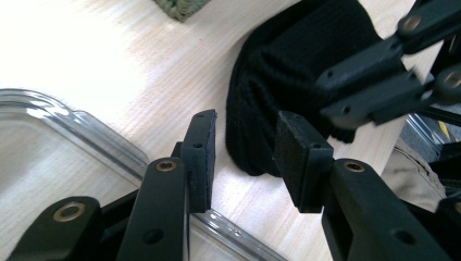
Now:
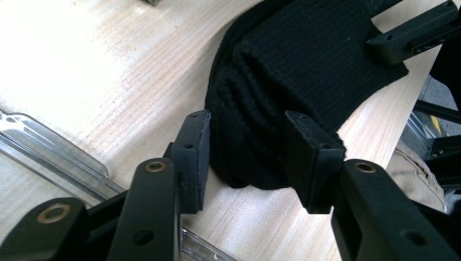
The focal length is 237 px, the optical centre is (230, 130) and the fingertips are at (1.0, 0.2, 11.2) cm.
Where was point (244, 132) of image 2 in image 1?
[262, 126]
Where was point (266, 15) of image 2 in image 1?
[277, 29]
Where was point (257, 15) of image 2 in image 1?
[268, 29]
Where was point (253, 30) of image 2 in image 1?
[267, 43]
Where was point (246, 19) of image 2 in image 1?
[260, 32]
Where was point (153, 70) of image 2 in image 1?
[182, 76]
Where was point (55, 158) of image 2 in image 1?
[108, 146]
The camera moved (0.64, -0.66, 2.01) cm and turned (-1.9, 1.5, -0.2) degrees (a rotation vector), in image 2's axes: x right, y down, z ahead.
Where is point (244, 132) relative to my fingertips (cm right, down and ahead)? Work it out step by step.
Same point in image 1: (262, 126)
Lens distortion: small
Corrected for the turn = (262, 126) rotated by (1.9, -1.5, 0.2) degrees = (256, 118)
Disparity in y = 118 - 132 = -14 px
Pixels from centre = 118 - 130 = -12 px
Depth = (focal length * move down - pixels from centre * move ahead) / disparity = (237 * (-0.66) - (-12) * 2.01) / (-14) = (-156.42 - (-24.12)) / (-14) = -132.3 / (-14) = 9.5 cm
Right of the camera = (x - centre x) * depth / focal length = (244 - 230) * 9.5 / 237 = 0.6 cm
Down from the camera = (y - centre y) * depth / focal length = (132 - 130) * 9.5 / 237 = 0.1 cm
From the fingertips = (right, down, depth) - fingertips = (0.6, 0.1, 9.5) - (1.0, 0.2, 11.2) = (-0.4, -0.1, -1.7) cm
Between the fingers? yes
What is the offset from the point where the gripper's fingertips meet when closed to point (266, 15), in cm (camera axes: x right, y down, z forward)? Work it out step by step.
Same point in image 1: (277, 29)
Lens distortion: small
Corrected for the turn = (277, 29) rotated by (1.9, -1.5, 0.2) degrees = (272, 20)
Disparity in x = 272 - 266 = 6 px, too small to triangulate
Depth by eye: about 12.4 cm
Right of the camera = (x - centre x) * depth / focal length = (266 - 230) * 12.4 / 237 = 1.9 cm
Down from the camera = (y - centre y) * depth / focal length = (15 - 130) * 12.4 / 237 = -6.0 cm
From the fingertips = (right, down, depth) - fingertips = (1.9, -6.0, 12.4) - (1.0, 0.2, 11.2) = (0.9, -6.2, 1.2) cm
Between the fingers? no
